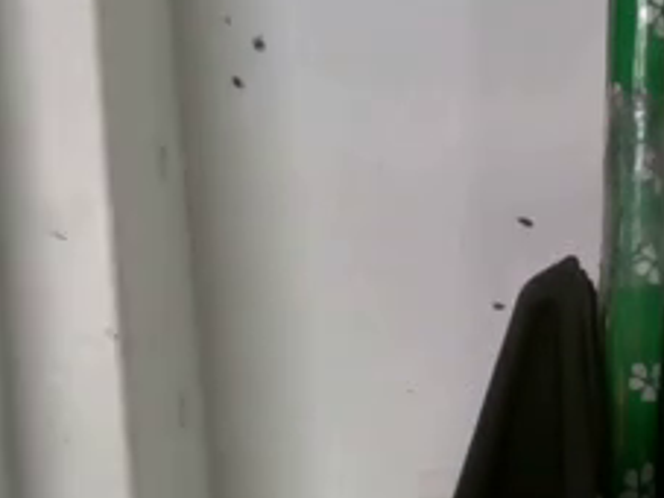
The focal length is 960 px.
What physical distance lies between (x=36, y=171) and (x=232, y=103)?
0.146 metres

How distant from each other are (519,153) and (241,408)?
11.9cm

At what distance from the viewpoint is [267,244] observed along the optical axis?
311 mm

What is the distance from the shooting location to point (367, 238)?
30.8 cm

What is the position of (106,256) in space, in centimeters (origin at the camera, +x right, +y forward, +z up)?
(-3.8, 18.0, -0.2)

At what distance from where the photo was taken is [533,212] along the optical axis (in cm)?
30.5

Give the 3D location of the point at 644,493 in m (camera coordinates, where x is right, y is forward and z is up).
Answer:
(0.033, 0.097, -0.026)

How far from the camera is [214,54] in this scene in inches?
12.77

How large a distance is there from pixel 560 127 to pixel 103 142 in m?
0.170

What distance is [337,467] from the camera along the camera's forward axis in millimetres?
296

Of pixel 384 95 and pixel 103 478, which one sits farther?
pixel 384 95

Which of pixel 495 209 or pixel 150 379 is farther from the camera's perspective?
pixel 495 209

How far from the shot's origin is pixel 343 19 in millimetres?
322

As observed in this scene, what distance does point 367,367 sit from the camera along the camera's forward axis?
300 mm

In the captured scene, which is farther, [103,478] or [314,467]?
[314,467]

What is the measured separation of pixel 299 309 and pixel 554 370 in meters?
0.205

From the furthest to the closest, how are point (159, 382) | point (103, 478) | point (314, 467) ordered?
point (314, 467), point (159, 382), point (103, 478)

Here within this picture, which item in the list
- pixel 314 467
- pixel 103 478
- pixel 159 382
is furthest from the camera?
pixel 314 467

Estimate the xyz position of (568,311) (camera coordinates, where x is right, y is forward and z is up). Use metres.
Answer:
(0.028, 0.110, -0.007)

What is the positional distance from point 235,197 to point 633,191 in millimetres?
218

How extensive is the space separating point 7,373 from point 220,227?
146mm

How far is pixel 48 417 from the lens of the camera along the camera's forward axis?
6.75 inches

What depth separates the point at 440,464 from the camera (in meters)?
0.290
